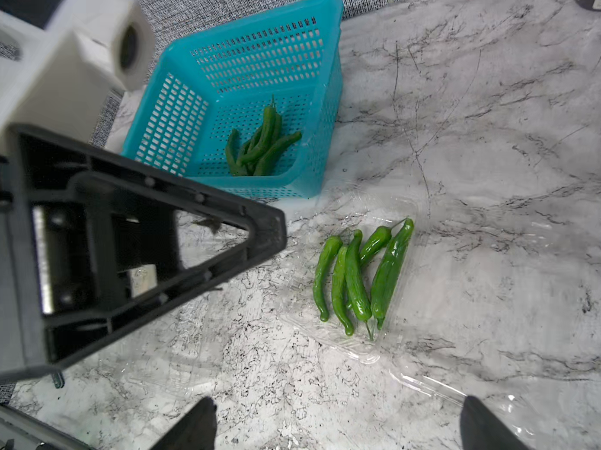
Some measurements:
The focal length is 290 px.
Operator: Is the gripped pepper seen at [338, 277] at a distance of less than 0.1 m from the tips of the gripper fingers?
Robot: no
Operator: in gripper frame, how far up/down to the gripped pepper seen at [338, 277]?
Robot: 0.096 m down
